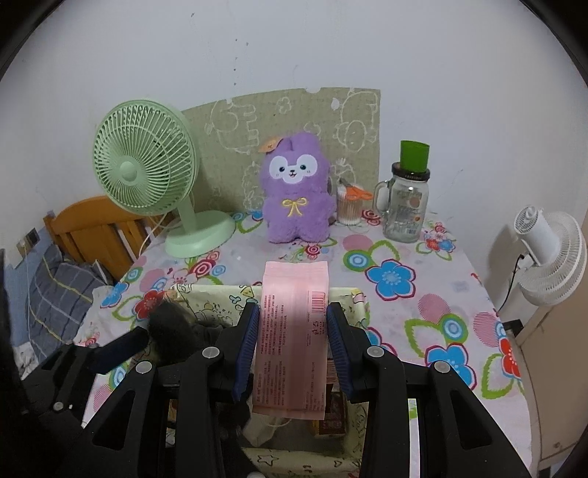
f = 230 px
Prompt: What is the distance between the camera and the surface at (390, 273)?
A. 0.34 m
B. 0.21 m
C. 0.13 m
Response: A. 0.34 m

Prompt: in the picture how much farther away the surface at (416, 127) is than the surface at (360, 392)
A. 0.21 m
B. 0.50 m
C. 0.32 m
Response: C. 0.32 m

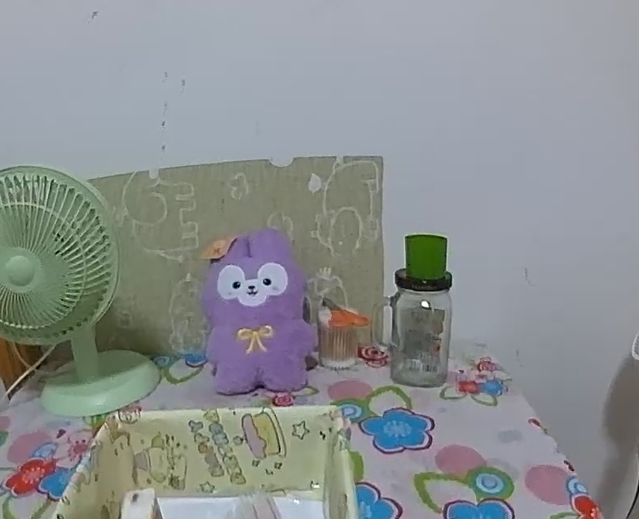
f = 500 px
Prompt: What is the distance between the camera and the surface at (15, 326)?
A. 0.91 m
B. 0.50 m
Response: B. 0.50 m

Prompt: in the picture how much farther away the surface at (190, 356) is than the surface at (401, 438)
A. 0.22 m
B. 0.43 m
Response: A. 0.22 m

